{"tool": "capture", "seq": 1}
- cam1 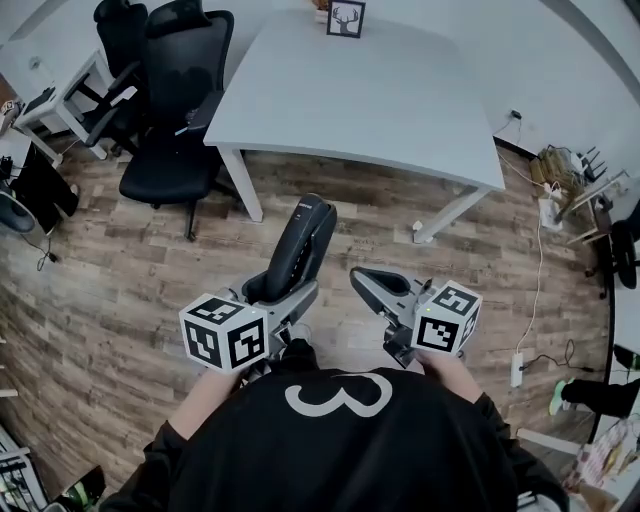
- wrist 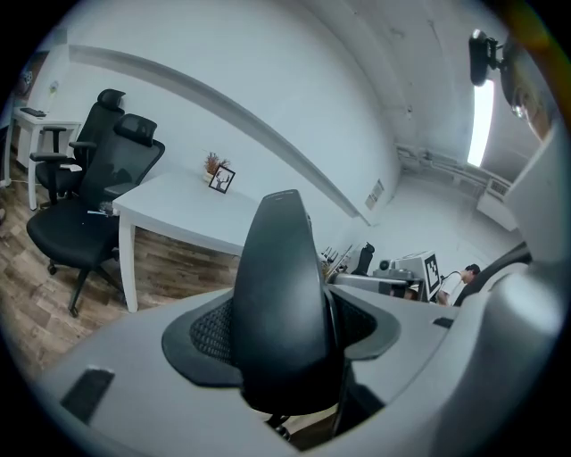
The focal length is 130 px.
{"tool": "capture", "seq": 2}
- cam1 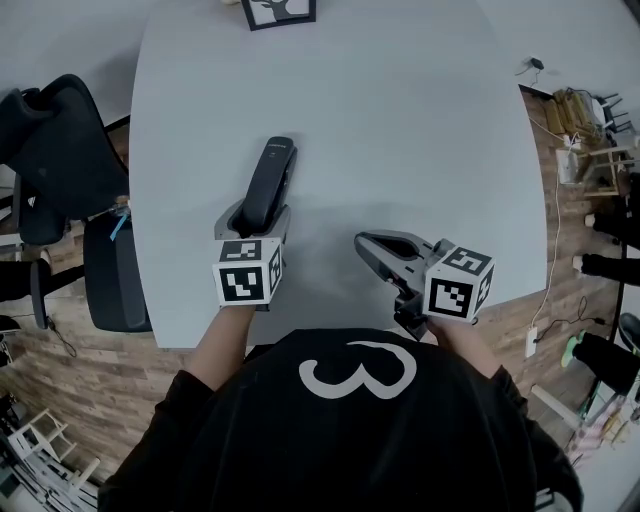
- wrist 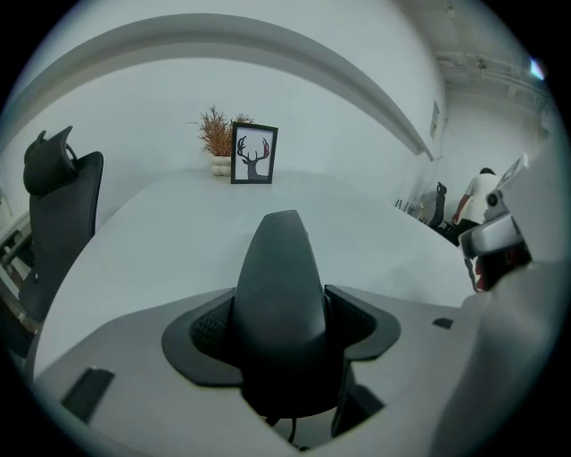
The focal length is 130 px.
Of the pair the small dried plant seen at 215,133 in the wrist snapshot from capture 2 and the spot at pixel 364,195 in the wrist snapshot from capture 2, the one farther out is the spot at pixel 364,195 in the wrist snapshot from capture 2.
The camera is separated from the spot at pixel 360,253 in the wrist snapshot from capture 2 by 21 centimeters.
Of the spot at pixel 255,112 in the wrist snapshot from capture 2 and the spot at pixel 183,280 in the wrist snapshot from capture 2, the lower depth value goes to the spot at pixel 183,280 in the wrist snapshot from capture 2.
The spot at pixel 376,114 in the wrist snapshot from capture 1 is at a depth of 135 centimeters.
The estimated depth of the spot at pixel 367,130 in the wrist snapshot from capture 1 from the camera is 143 centimeters.
